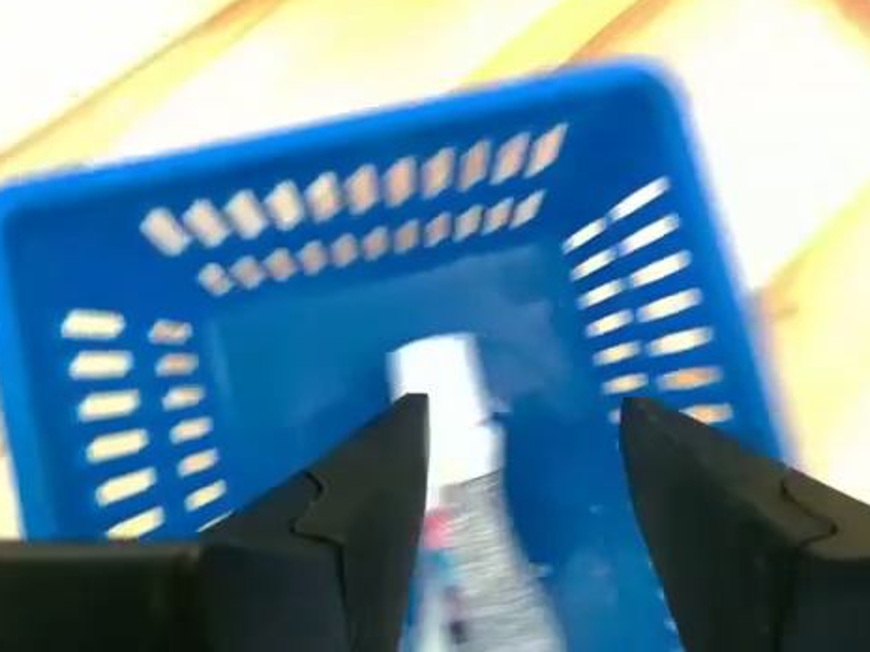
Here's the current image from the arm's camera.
Measured left/right from the fingertips, the white tube at [445, 418] sits 0.6 inches left.
The white tube at [445, 418] appears at a camera distance of 5.2 inches.
